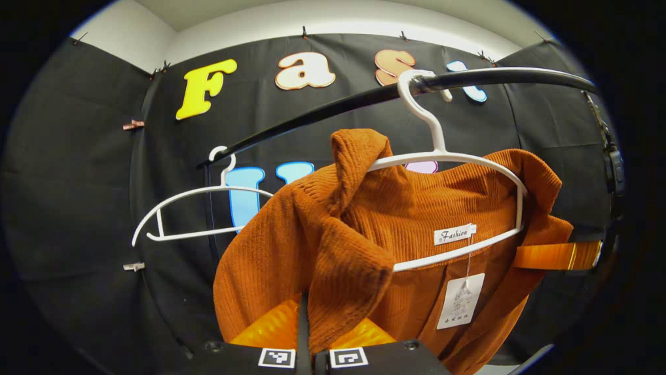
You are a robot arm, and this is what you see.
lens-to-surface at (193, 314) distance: 0.632 m
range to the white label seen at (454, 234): 0.182 m
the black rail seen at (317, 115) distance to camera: 0.236 m
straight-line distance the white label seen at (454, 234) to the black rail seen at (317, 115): 0.212 m
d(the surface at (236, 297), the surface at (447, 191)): 0.224 m
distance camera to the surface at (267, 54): 0.749 m
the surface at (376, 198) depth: 0.173 m
